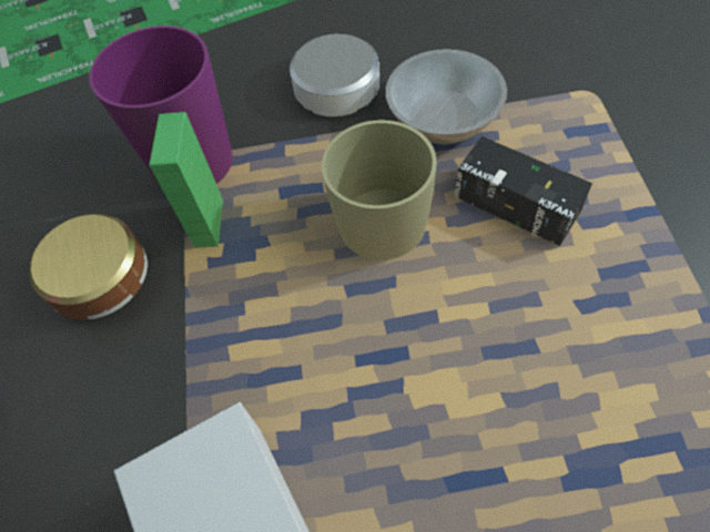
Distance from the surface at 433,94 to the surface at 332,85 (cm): 9.8
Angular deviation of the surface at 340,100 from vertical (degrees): 1
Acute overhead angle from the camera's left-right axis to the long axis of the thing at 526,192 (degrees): 35
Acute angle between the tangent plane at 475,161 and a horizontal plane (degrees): 0
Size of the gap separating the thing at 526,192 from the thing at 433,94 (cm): 1.0
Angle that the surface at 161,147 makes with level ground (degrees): 0
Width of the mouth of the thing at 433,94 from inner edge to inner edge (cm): 9.8
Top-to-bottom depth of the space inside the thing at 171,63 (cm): 11.2
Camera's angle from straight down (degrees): 32
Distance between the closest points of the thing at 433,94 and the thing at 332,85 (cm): 2.0
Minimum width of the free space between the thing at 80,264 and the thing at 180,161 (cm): 4.0
